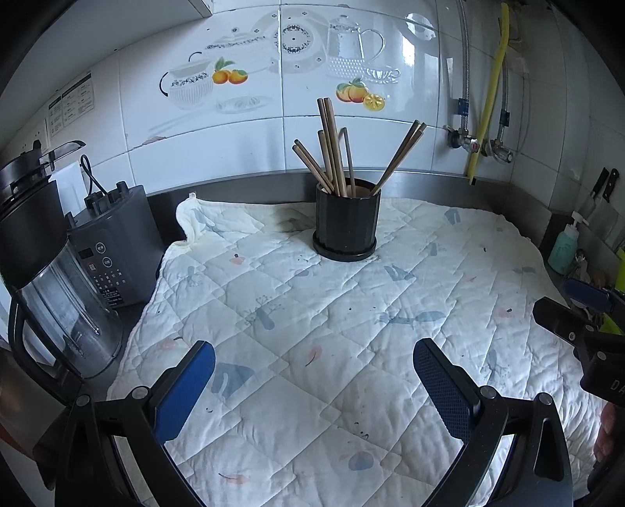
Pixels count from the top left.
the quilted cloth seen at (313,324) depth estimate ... 29 centimetres
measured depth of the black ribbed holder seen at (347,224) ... 35 centimetres
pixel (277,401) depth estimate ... 21 centimetres
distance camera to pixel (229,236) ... 44 centimetres
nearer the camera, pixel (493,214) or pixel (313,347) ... pixel (313,347)
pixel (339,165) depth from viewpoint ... 30 centimetres
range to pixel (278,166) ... 43 centimetres
